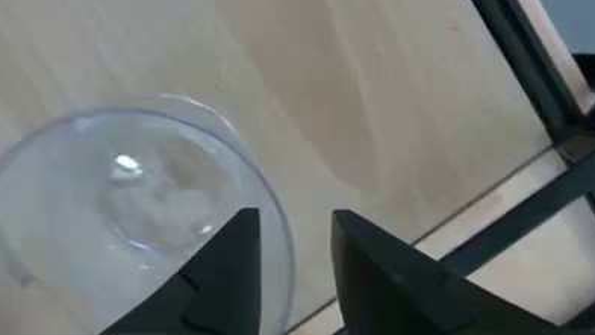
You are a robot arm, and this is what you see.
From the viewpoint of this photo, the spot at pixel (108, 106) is 18 centimetres away.
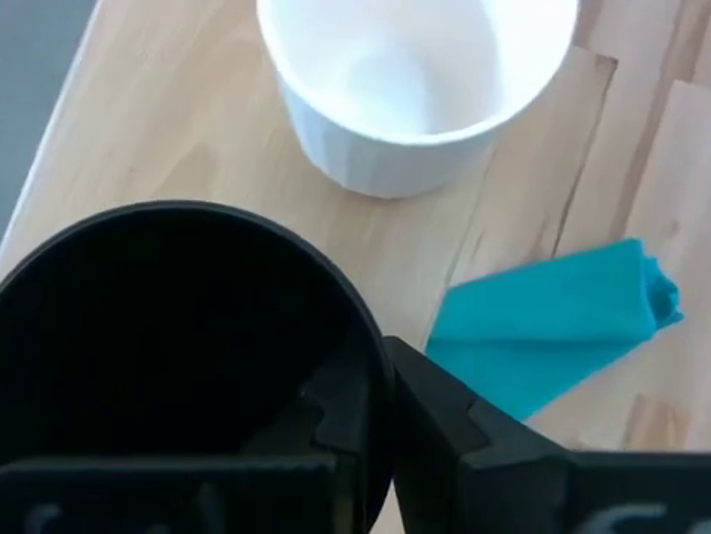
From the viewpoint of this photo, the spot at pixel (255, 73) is 22 centimetres away.
